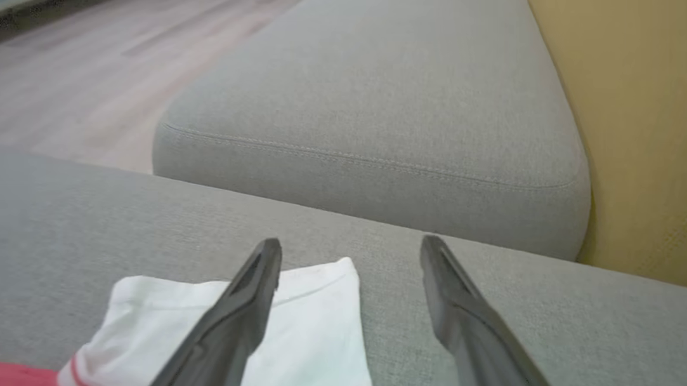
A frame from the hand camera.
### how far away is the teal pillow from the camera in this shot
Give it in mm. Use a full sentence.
No teal pillow in view, so I can't say.

### So how far away from us is the spot at pixel (36, 369) in this picture? Give it in mm. Use a full sentence.
Seen from the camera, the spot at pixel (36, 369) lies at a depth of 161 millimeters.

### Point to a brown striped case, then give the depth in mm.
I can't find the brown striped case in this picture.

### Compute the depth of the spot at pixel (73, 286) in camera coordinates. Give it in mm. Use a full sentence.
The spot at pixel (73, 286) appears at a camera distance of 205 millimeters.

